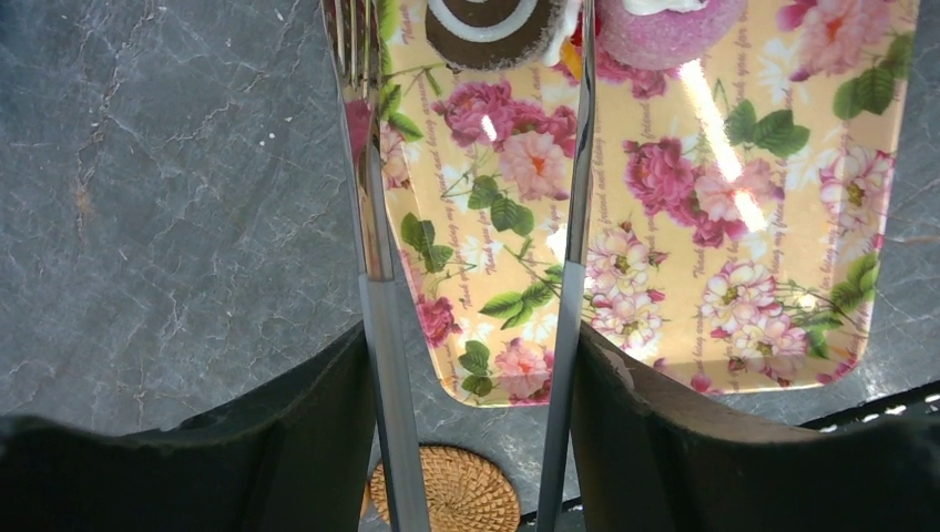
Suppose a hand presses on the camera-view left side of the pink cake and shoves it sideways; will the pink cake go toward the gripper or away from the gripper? away from the gripper
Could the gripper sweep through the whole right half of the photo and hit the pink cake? yes
